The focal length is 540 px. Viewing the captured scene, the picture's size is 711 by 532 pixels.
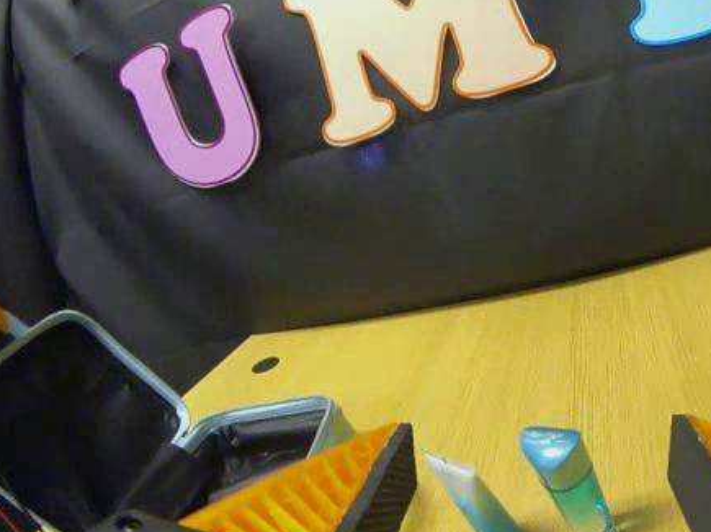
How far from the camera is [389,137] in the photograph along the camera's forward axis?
2.594 ft

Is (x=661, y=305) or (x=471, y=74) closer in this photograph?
(x=661, y=305)

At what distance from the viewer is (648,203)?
0.670 m

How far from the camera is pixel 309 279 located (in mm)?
959

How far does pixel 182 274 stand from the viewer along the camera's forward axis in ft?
3.530

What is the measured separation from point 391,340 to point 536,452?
1.864ft

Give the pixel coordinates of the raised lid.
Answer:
(58, 400)

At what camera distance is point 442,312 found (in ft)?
2.838

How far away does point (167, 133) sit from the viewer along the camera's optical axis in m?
0.935

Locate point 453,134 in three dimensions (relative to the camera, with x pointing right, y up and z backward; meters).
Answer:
(0.141, 0.222, -0.749)

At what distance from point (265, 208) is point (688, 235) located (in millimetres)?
706

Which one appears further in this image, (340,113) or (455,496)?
(340,113)

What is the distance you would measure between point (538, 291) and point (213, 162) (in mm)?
616

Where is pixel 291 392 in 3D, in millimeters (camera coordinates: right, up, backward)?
(-110, -222, -807)

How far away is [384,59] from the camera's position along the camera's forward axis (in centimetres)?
75.1

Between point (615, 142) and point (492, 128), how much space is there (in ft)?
0.599

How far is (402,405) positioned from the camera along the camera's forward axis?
65.1cm

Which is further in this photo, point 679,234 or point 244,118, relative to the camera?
point 244,118

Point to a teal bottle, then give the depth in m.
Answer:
(572, 482), 0.275 m

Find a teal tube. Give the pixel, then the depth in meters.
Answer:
(474, 501), 0.322 meters
